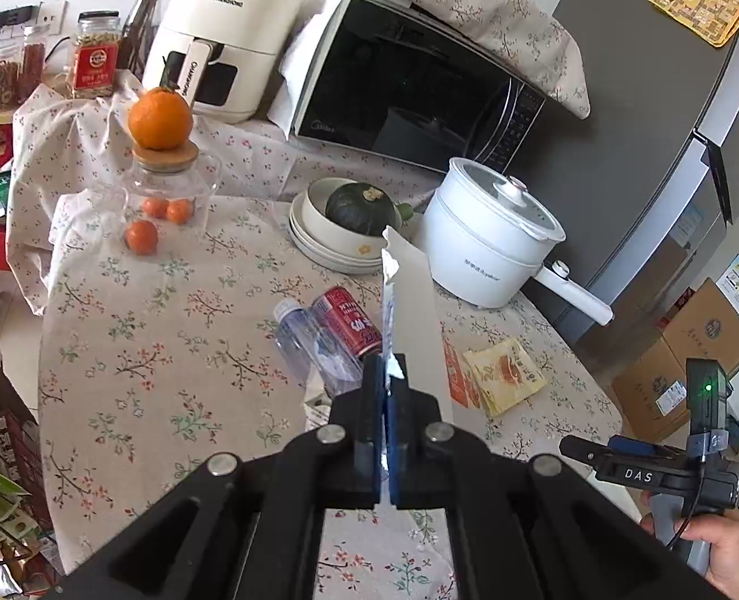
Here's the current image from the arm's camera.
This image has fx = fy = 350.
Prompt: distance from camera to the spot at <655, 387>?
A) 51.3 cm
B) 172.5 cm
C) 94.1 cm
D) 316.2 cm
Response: C

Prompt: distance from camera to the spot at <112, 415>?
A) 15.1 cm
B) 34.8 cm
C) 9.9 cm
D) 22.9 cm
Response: D

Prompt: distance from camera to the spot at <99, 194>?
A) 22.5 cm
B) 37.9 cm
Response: B

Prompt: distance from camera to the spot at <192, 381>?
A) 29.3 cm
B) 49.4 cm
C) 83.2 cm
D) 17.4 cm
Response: A

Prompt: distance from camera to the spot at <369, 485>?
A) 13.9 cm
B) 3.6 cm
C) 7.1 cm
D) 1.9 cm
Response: C

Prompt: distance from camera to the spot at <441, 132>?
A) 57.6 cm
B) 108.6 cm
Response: A

